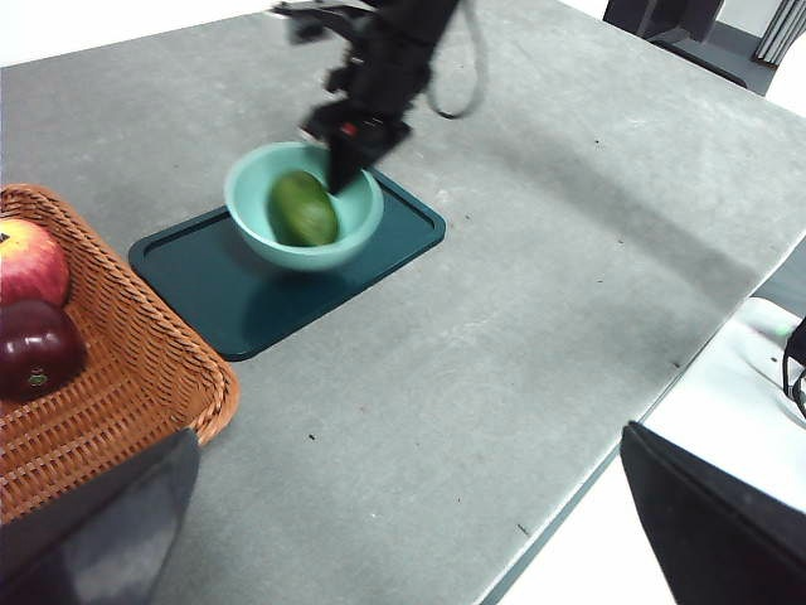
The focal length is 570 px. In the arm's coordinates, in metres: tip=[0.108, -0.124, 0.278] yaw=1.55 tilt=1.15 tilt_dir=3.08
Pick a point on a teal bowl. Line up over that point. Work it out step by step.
Teal bowl: at (253, 175)
Going straight down, the gripper lands: below the picture
Offset right in the picture ≈ -0.123 m
Offset up in the picture ≈ 0.370 m
Picture right, in the arm's axes = (cos(yaw), sin(yaw)) = (cos(1.55), sin(1.55)) = (0.021, 1.000)
Picture up, in the arm's axes = (-sin(yaw), cos(yaw)) = (-1.000, 0.021)
Move = offset right × picture right + offset up × picture up = -0.123 × (0.021, 1.000) + 0.370 × (-1.000, 0.021) = (-0.373, -0.115) m
Target = tip + move = (0.108, -0.124) + (-0.373, -0.115) = (-0.265, -0.239) m
Length of the move = √((-0.373)² + (-0.115)²) = 0.390 m
Lined up before the move (within 0.02 m)? 0.390 ≥ 0.02, so no
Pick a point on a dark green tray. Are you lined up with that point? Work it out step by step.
Dark green tray: at (244, 303)
Going straight down, the gripper lands: below the picture
Offset right in the picture ≈ -0.120 m
Offset up in the picture ≈ 0.279 m
Picture right, in the arm's axes = (cos(yaw), sin(yaw)) = (cos(1.55), sin(1.55)) = (0.021, 1.000)
Picture up, in the arm's axes = (-sin(yaw), cos(yaw)) = (-1.000, 0.021)
Move = offset right × picture right + offset up × picture up = -0.120 × (0.021, 1.000) + 0.279 × (-1.000, 0.021) = (-0.282, -0.114) m
Target = tip + move = (0.108, -0.124) + (-0.282, -0.114) = (-0.174, -0.238) m
Length of the move = √((-0.282)² + (-0.114)²) = 0.304 m
Lined up (within 0.02 m)? 0.304 ≥ 0.02, so no
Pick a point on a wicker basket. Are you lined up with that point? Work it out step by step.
Wicker basket: at (155, 381)
Going straight down, the gripper lands: below the picture
Offset right in the picture ≈ -0.160 m
Offset up in the picture ≈ 0.182 m
Picture right, in the arm's axes = (cos(yaw), sin(yaw)) = (cos(1.55), sin(1.55)) = (0.021, 1.000)
Picture up, in the arm's axes = (-sin(yaw), cos(yaw)) = (-1.000, 0.021)
Move = offset right × picture right + offset up × picture up = -0.160 × (0.021, 1.000) + 0.182 × (-1.000, 0.021) = (-0.185, -0.156) m
Target = tip + move = (0.108, -0.124) + (-0.185, -0.156) = (-0.077, -0.280) m
Length of the move = √((-0.185)² + (-0.156)²) = 0.242 m
Lined up (within 0.02 m)? 0.242 ≥ 0.02, so no
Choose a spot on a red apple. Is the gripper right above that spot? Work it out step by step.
Red apple: at (43, 352)
Going straight down, the gripper lands: below the picture
Offset right in the picture ≈ -0.221 m
Offset up in the picture ≈ 0.174 m
Picture right, in the arm's axes = (cos(yaw), sin(yaw)) = (cos(1.55), sin(1.55)) = (0.021, 1.000)
Picture up, in the arm's axes = (-sin(yaw), cos(yaw)) = (-1.000, 0.021)
Move = offset right × picture right + offset up × picture up = -0.221 × (0.021, 1.000) + 0.174 × (-1.000, 0.021) = (-0.179, -0.217) m
Target = tip + move = (0.108, -0.124) + (-0.179, -0.217) = (-0.071, -0.341) m
Length of the move = √((-0.179)² + (-0.217)²) = 0.281 m
Lined up (within 0.02 m)? 0.281 ≥ 0.02, so no
